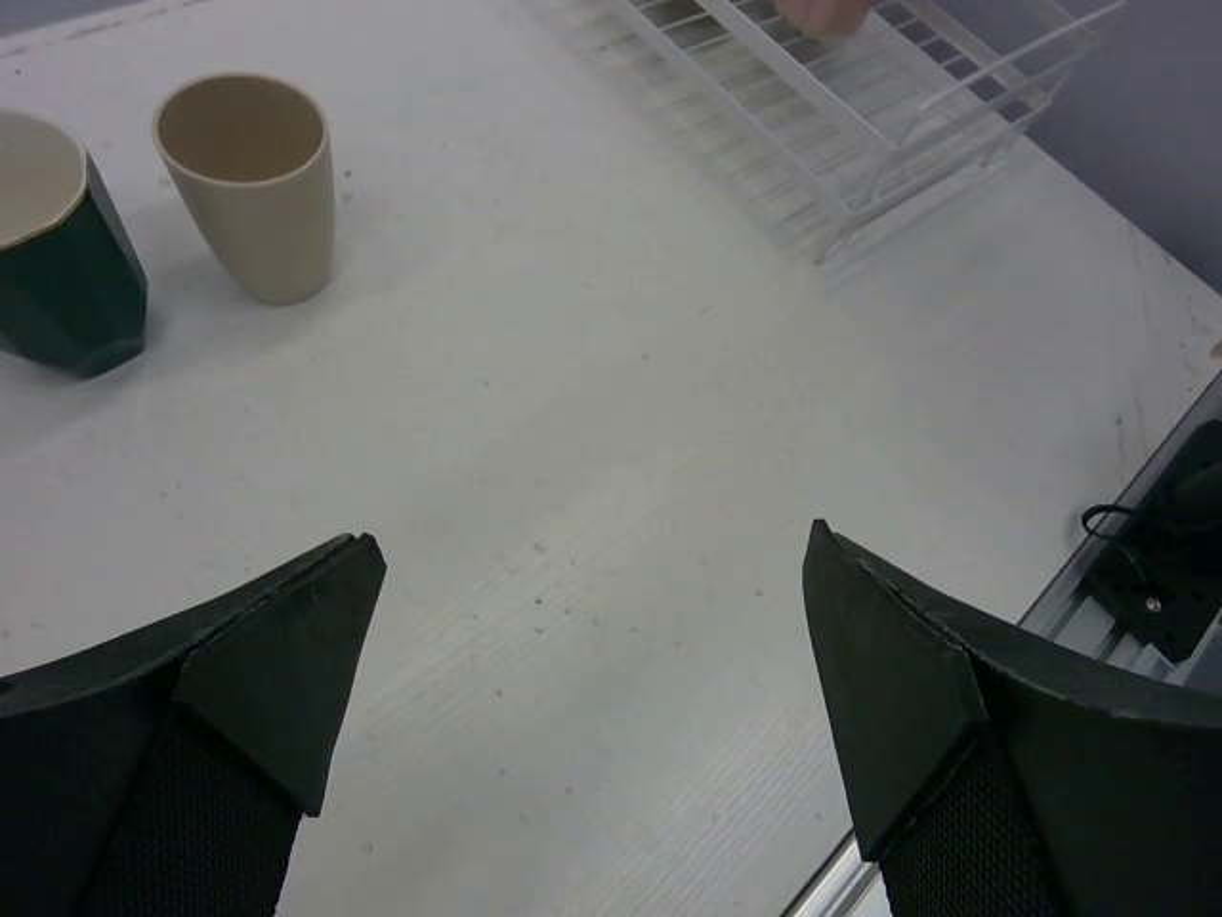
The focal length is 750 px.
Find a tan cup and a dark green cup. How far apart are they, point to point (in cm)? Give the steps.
Tan cup: pixel (243, 142), depth ≈ 39.1 cm
Dark green cup: pixel (73, 287), depth ≈ 33.1 cm
Offset across the image ≈ 10.2 cm
Depth offset = 39.1 - 33.1 = 6.0 cm
Straight-line distance = √(offset across the image² + depth offset²) = √(10.2² + 6.0²) = 11.8 cm
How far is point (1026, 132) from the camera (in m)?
0.703
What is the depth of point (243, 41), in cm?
52.2
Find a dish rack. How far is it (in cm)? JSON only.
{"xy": [905, 71], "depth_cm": 67.4}
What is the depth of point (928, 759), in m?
0.092
